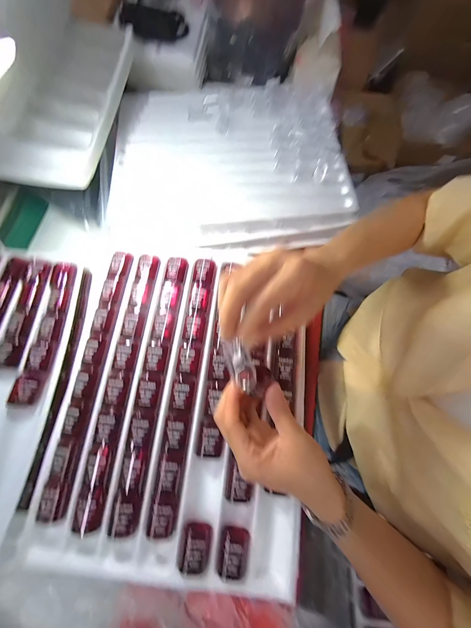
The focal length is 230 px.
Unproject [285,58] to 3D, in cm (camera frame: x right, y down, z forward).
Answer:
(10.1, -51.3, 46.4)

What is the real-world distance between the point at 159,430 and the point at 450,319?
12.63 inches

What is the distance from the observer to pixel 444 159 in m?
1.059

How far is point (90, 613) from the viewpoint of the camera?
0.257m

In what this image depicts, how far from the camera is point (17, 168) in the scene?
327 millimetres

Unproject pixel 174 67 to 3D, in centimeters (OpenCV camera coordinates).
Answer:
(-11.9, -48.1, 45.1)

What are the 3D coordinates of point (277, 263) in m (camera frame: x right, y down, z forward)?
(0.031, -0.037, 0.169)

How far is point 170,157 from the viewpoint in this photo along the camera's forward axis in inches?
15.81

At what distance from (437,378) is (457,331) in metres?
0.043

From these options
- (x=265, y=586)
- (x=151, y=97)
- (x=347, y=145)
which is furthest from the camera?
(x=347, y=145)

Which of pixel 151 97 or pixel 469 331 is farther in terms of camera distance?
pixel 151 97

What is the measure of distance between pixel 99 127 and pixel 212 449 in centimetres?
48.1

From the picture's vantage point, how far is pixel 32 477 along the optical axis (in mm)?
307

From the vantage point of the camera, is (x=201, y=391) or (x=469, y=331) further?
(x=201, y=391)

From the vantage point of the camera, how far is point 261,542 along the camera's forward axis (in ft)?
0.929

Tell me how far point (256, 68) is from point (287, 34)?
0.070 metres

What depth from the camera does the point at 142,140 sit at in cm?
40.3

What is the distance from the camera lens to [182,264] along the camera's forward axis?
338 mm

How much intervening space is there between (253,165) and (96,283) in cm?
33.9

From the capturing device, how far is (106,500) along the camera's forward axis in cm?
26.0

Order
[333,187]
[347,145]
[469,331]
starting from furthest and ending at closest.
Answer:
[347,145] > [333,187] > [469,331]

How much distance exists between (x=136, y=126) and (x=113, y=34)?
0.161 meters

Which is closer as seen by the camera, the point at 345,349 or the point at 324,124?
the point at 345,349
